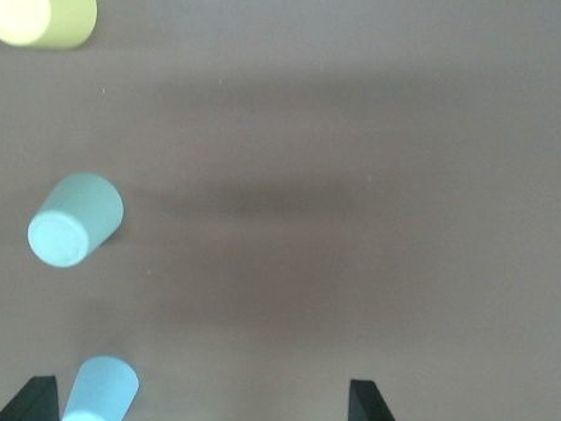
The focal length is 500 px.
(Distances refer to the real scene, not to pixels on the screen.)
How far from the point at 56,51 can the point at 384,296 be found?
1.367 ft

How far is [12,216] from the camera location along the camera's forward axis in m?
0.507

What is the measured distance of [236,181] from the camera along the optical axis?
497 mm

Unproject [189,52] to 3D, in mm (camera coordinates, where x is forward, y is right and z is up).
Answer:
(448, -84, 145)

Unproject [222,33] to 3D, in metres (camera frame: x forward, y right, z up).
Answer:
(0.443, -0.053, 0.160)

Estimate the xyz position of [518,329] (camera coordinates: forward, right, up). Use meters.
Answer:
(0.569, 0.264, -0.133)

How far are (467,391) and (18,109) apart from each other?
59.0cm

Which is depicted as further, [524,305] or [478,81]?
[524,305]

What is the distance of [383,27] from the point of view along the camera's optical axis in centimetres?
44.4

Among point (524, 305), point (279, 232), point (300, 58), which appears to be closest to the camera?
point (300, 58)

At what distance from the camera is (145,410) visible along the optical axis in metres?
0.611

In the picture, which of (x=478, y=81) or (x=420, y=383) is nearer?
(x=478, y=81)

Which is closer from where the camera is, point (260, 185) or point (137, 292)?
point (260, 185)

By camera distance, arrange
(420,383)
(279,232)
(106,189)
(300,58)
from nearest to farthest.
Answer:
(300,58), (106,189), (279,232), (420,383)

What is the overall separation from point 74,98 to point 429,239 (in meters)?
0.383

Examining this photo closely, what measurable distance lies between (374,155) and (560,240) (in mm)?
217

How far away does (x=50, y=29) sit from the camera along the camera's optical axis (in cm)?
37.0

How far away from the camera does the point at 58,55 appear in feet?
1.464

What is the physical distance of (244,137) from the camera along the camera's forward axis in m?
0.479

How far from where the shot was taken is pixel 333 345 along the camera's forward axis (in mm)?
575

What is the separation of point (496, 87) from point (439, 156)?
0.258 ft

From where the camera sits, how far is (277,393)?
60.2cm

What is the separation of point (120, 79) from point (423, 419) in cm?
52.8
